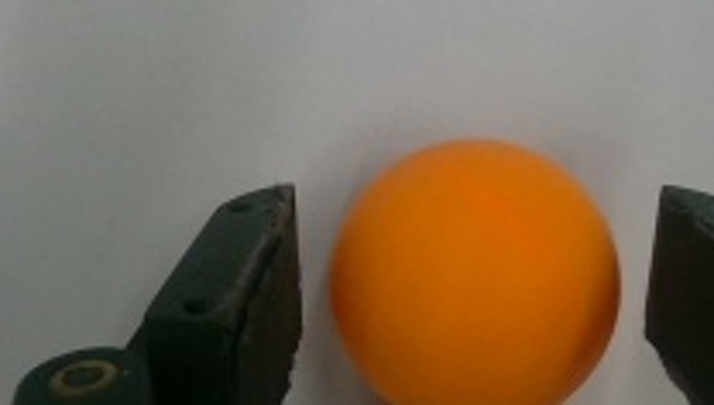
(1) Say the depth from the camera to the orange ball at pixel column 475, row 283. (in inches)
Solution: 2.9 inches
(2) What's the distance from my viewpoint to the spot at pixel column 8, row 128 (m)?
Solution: 0.127 metres
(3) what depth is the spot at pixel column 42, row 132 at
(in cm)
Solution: 12.7 centimetres
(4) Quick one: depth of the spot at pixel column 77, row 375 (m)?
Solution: 0.067 metres
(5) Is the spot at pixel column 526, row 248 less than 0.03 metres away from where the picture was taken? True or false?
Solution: False
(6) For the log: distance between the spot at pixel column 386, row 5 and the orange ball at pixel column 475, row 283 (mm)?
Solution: 68 millimetres
